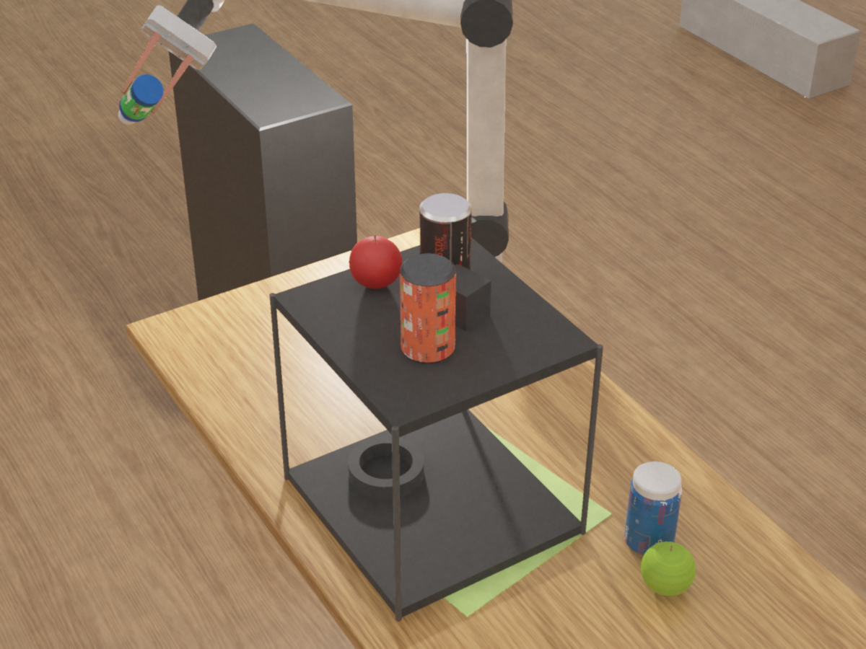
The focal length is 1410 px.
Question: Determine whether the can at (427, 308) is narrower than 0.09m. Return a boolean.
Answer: True

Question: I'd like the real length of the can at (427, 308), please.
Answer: 0.13m.

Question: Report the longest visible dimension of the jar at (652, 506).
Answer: 0.12m.

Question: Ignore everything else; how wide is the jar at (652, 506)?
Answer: 0.07m.

